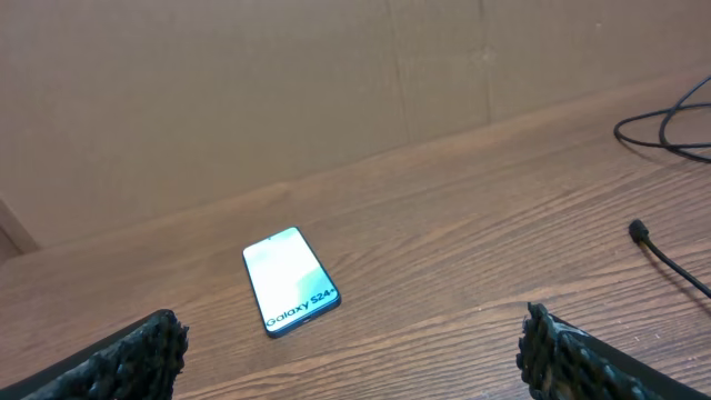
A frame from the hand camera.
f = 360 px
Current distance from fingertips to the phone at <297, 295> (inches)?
approx. 10.7 inches
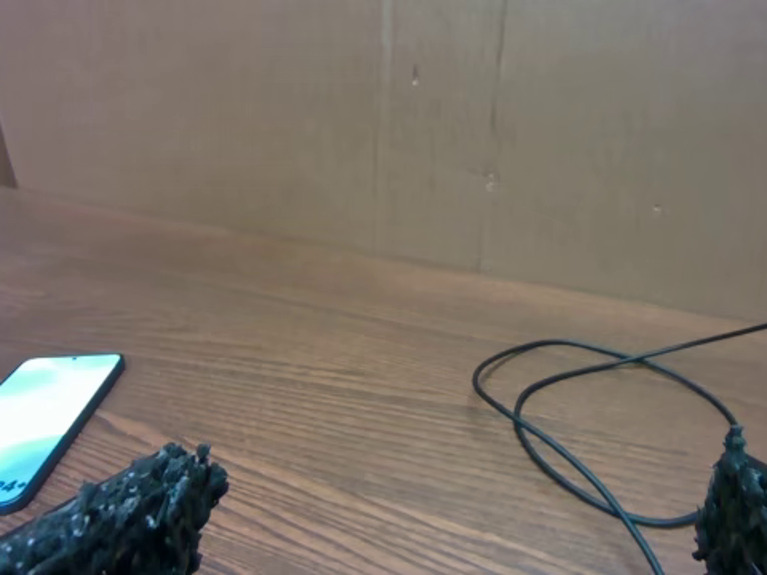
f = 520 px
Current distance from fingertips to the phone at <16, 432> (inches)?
approx. 15.6 inches
